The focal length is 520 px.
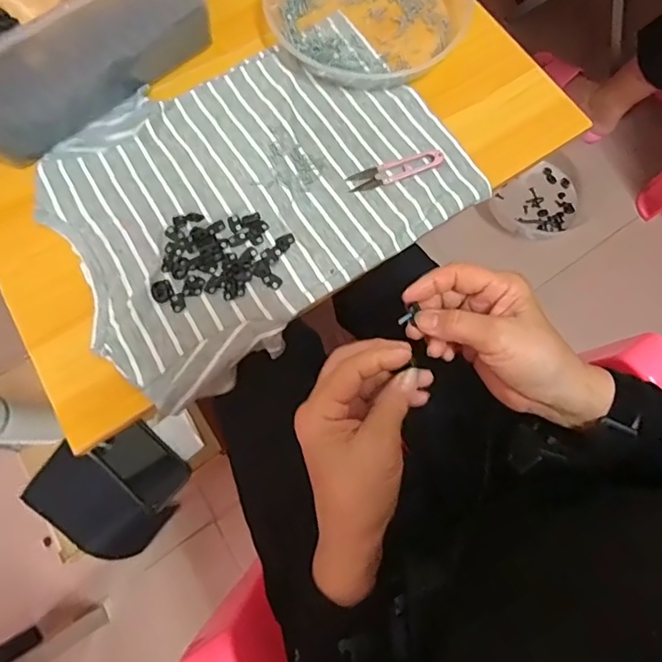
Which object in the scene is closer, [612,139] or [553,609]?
[553,609]

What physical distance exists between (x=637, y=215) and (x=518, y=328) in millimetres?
888

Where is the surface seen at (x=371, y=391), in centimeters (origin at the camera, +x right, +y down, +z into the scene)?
(3.1, 3.9, 37.9)

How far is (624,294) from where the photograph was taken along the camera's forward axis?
105.4 cm

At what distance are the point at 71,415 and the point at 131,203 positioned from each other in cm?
20.1

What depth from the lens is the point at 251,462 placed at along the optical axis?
0.561 meters

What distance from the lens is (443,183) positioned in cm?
50.6

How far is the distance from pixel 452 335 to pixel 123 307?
309 mm

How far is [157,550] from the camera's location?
95.8cm

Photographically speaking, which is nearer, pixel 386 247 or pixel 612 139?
pixel 386 247

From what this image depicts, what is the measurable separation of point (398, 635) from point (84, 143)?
514mm

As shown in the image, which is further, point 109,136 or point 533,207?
point 533,207

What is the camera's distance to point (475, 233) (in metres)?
1.021

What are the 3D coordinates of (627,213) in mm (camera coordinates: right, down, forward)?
(626, -250, 1013)

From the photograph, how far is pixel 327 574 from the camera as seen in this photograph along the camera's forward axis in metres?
0.339

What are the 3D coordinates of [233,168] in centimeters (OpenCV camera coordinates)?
(-9.8, -17.0, 52.2)

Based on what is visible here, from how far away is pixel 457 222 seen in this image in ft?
3.334

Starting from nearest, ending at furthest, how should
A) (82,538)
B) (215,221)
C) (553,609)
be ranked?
1. (553,609)
2. (215,221)
3. (82,538)

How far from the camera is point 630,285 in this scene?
104.5cm

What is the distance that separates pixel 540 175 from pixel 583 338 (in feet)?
1.216

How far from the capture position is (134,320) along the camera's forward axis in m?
0.494

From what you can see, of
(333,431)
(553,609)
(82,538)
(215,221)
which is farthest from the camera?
(82,538)

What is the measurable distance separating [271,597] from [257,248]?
0.315 m
